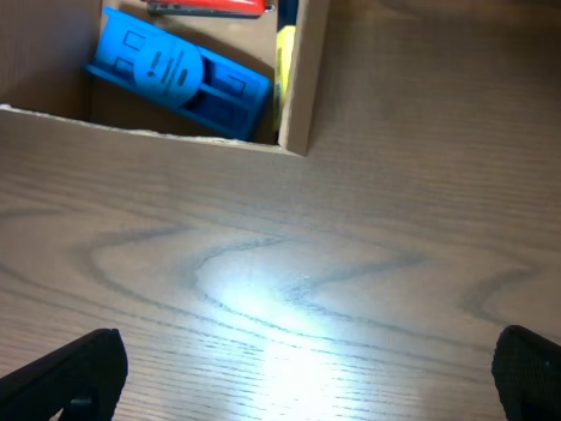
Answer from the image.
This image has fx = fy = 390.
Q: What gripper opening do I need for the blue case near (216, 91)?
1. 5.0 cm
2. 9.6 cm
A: 1
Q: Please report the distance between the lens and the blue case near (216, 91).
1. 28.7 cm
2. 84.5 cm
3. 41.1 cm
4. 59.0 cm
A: 1
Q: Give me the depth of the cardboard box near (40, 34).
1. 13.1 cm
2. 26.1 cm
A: 2
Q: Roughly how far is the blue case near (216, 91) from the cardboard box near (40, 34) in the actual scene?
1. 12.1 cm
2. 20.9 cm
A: 1
